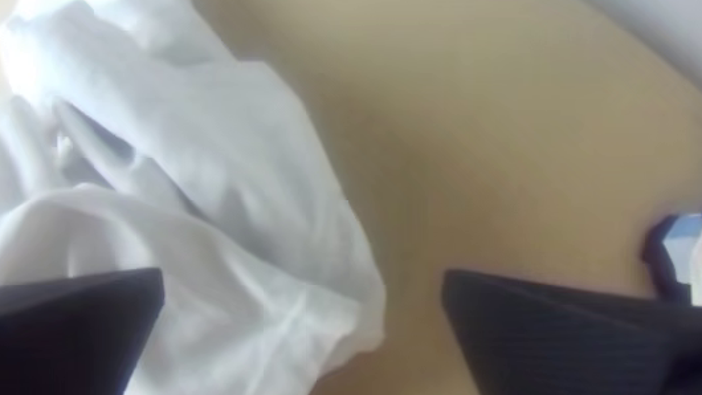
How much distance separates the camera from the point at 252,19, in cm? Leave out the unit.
32.7

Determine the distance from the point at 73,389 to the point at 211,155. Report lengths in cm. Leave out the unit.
12.9

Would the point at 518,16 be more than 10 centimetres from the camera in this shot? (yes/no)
yes

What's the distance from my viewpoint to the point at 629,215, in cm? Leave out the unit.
29.9

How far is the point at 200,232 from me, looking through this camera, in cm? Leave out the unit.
16.3

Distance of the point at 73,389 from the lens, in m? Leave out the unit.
0.065

